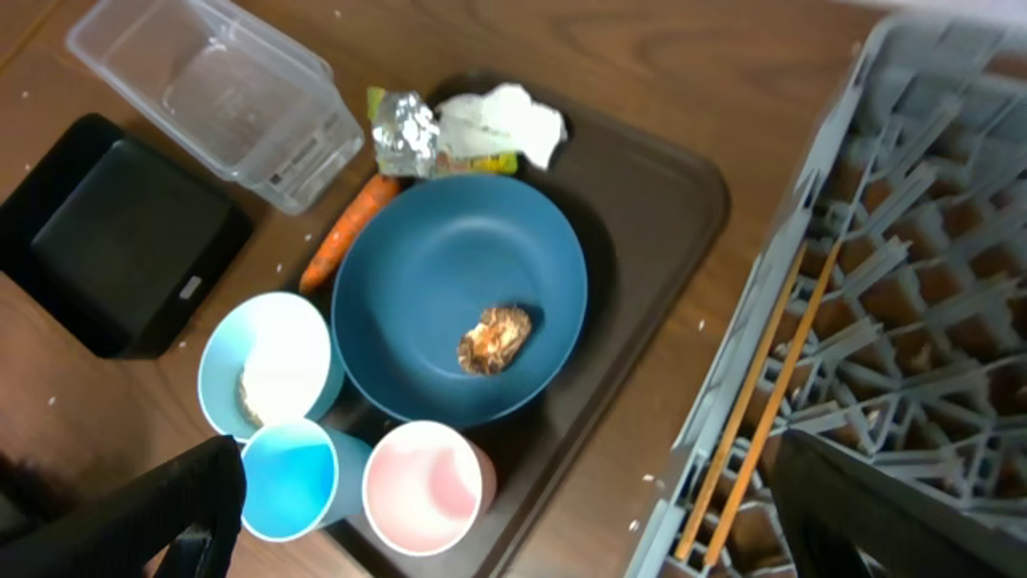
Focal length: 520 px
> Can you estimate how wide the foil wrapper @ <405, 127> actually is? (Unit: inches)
~2.4 in
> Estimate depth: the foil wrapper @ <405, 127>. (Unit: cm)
~47.9 cm
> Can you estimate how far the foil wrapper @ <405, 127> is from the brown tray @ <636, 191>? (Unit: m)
~0.217 m
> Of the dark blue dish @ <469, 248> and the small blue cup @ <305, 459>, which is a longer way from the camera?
the dark blue dish
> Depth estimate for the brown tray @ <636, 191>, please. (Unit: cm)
~44.4 cm
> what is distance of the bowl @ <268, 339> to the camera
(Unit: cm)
~45.1 cm
